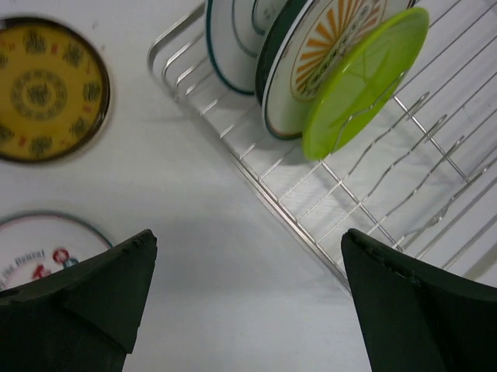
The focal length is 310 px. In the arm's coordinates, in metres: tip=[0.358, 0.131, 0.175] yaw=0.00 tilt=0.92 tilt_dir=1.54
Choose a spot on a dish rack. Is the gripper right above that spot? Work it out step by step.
Dish rack: pixel (411, 182)
Where the gripper would land: (242, 222)
Gap right in the picture ≈ 0.192 m
Gap up in the picture ≈ 0.044 m
Picture right, in the arm's axes = (cos(yaw), sin(yaw)) = (cos(0.00), sin(0.00)) = (1.000, 0.000)
Picture up, in the arm's axes = (-sin(yaw), cos(yaw)) = (0.000, 1.000)
Move = gap right × picture right + gap up × picture up = 0.192 × (1.000, 0.000) + 0.044 × (0.000, 1.000) = (0.192, 0.044) m
Goal = tip + move = (0.358, 0.131) + (0.192, 0.044) = (0.550, 0.175) m
Length of the move = √(0.192² + 0.044²) = 0.197 m
Lined up (within 0.02 m)? 0.197 ≥ 0.02, so no
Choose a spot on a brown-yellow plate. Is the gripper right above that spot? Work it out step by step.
Brown-yellow plate: pixel (54, 77)
Where the gripper would land: (242, 222)
Gap right in the picture ≈ -0.192 m
Gap up in the picture ≈ 0.150 m
Picture right, in the arm's axes = (cos(yaw), sin(yaw)) = (cos(0.00), sin(0.00)) = (1.000, 0.000)
Picture up, in the arm's axes = (-sin(yaw), cos(yaw)) = (0.000, 1.000)
Move = gap right × picture right + gap up × picture up = -0.192 × (1.000, 0.000) + 0.150 × (0.000, 1.000) = (-0.192, 0.150) m
Goal = tip + move = (0.358, 0.131) + (-0.192, 0.150) = (0.166, 0.281) m
Length of the move = √((-0.192)² + 0.150²) = 0.244 m
Lined up (within 0.02 m)? 0.244 ≥ 0.02, so no
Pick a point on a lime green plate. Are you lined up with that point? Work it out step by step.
Lime green plate: pixel (361, 84)
Where the gripper would land: (242, 222)
Gap right in the picture ≈ 0.091 m
Gap up in the picture ≈ 0.110 m
Picture right, in the arm's axes = (cos(yaw), sin(yaw)) = (cos(0.00), sin(0.00)) = (1.000, 0.000)
Picture up, in the arm's axes = (-sin(yaw), cos(yaw)) = (0.000, 1.000)
Move = gap right × picture right + gap up × picture up = 0.091 × (1.000, 0.000) + 0.110 × (0.000, 1.000) = (0.091, 0.110) m
Goal = tip + move = (0.358, 0.131) + (0.091, 0.110) = (0.449, 0.241) m
Length of the move = √(0.091² + 0.110²) = 0.143 m
Lined up (within 0.02 m)? 0.143 ≥ 0.02, so no
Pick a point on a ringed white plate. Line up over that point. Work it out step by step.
Ringed white plate: pixel (43, 242)
Where the gripper would land: (242, 222)
Gap right in the picture ≈ -0.202 m
Gap up in the picture ≈ -0.018 m
Picture right, in the arm's axes = (cos(yaw), sin(yaw)) = (cos(0.00), sin(0.00)) = (1.000, 0.000)
Picture up, in the arm's axes = (-sin(yaw), cos(yaw)) = (0.000, 1.000)
Move = gap right × picture right + gap up × picture up = -0.202 × (1.000, 0.000) + (-0.018) × (0.000, 1.000) = (-0.202, -0.018) m
Goal = tip + move = (0.358, 0.131) + (-0.202, -0.018) = (0.156, 0.113) m
Length of the move = √((-0.202)² + (-0.018)²) = 0.203 m
Lined up already (within 0.02 m)? 0.203 ≥ 0.02, so no
